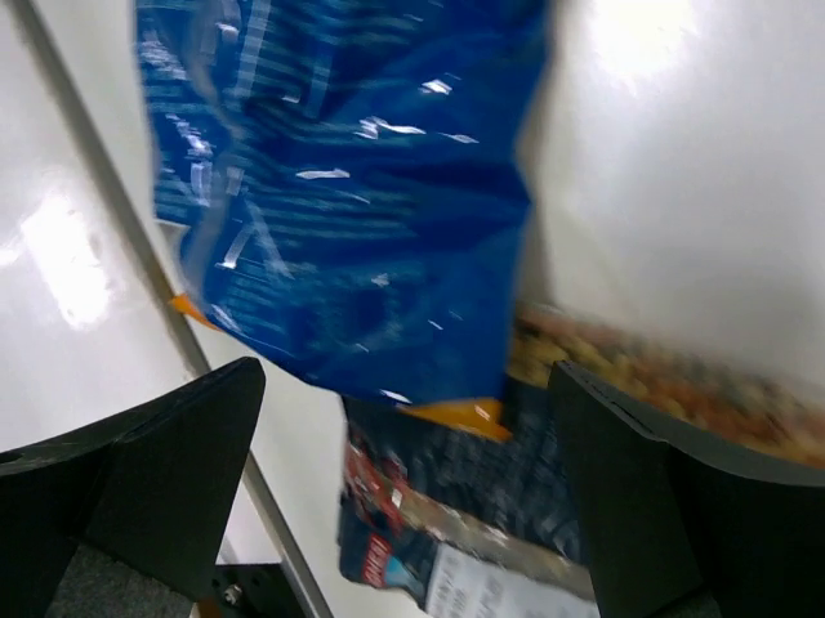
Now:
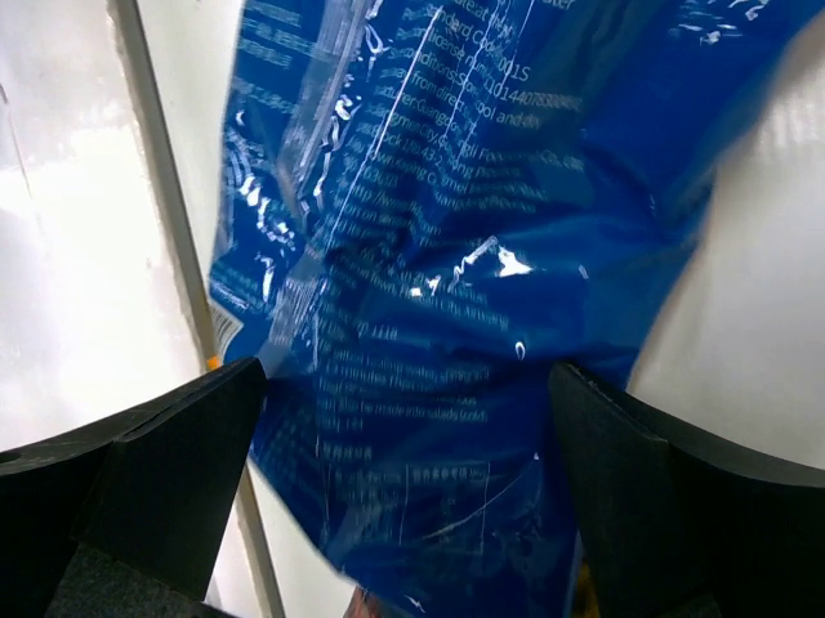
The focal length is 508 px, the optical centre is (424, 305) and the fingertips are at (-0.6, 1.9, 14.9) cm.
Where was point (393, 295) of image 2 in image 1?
[308, 143]
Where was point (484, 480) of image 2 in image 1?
[423, 276]
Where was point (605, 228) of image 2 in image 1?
[465, 44]
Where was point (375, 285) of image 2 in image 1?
[290, 138]
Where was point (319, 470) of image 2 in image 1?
[275, 307]
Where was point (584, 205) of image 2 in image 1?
[446, 29]
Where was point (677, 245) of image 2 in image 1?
[528, 41]
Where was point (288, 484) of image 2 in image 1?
[250, 327]
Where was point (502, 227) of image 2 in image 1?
[384, 63]
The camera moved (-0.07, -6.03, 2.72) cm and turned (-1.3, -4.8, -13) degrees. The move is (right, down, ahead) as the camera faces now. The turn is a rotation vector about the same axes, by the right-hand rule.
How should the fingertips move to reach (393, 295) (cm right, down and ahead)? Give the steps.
In image 1: (308, 143)
Lens distortion: small
Corrected for the turn = (308, 143) rotated by (1.3, 4.8, 13) degrees = (391, 115)
Shift in y = 115 - 295 = -180 px
Pixels from centre = 115 - 305 = -190 px
Depth = (focal length * move down - pixels from centre * move ahead) / shift = (508 * (-6.03) - (-190) * 2.72) / (-180) = (-3063.24 - (-516.8)) / (-180) = -2546.44 / (-180) = 14.1 cm
Right of the camera = (x - centre x) * depth / focal length = (393 - 424) * 14.1 / 508 = -0.9 cm
Down from the camera = (y - centre y) * depth / focal length = (295 - 305) * 14.1 / 508 = -0.3 cm
Offset = (right, down, depth) - fingertips = (-0.9, -0.3, 14.1) - (-0.6, 1.9, 14.9) = (-0.3, -2.2, -0.8) cm
Between the fingers? no
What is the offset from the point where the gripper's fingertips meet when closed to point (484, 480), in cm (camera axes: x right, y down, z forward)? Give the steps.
In image 1: (423, 276)
Lens distortion: small
Corrected for the turn = (423, 276) rotated by (1.3, 4.8, 13) degrees = (473, 270)
Shift in y = 270 - 480 = -210 px
Pixels from centre = 270 - 305 = -35 px
Depth = (focal length * move down - pixels from centre * move ahead) / shift = (508 * (-6.03) - (-35) * 2.72) / (-210) = (-3063.24 - (-95.2)) / (-210) = -2968.04 / (-210) = 14.1 cm
Right of the camera = (x - centre x) * depth / focal length = (484 - 424) * 14.1 / 508 = 1.7 cm
Down from the camera = (y - centre y) * depth / focal length = (480 - 305) * 14.1 / 508 = 4.9 cm
Offset = (right, down, depth) - fingertips = (1.7, 4.9, 14.1) - (-0.6, 1.9, 14.9) = (2.3, 3.0, -0.8) cm
Between the fingers? maybe
